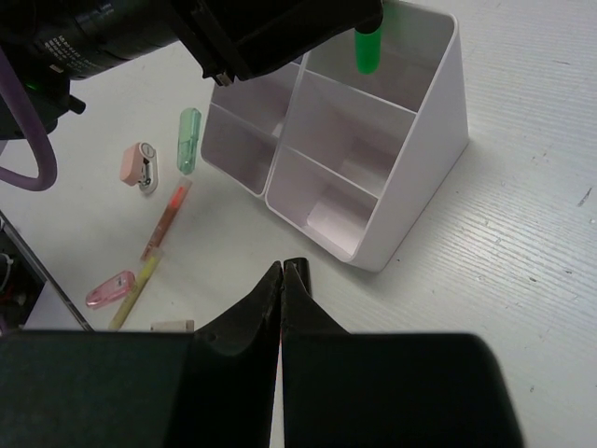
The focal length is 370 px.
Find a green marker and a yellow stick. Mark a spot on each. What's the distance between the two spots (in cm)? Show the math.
Green marker: pixel (189, 125), depth ≈ 45.9 cm
Yellow stick: pixel (156, 254), depth ≈ 44.4 cm
Difference across the image ≈ 16.5 cm
Depth difference = 45.9 − 44.4 = 1.5 cm
Distance = √(difference across the image² + depth difference²) = √(16.5² + 1.5²) = 16.6 cm
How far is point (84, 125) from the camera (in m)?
0.607
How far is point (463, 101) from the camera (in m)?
0.243
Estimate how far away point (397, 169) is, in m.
0.224
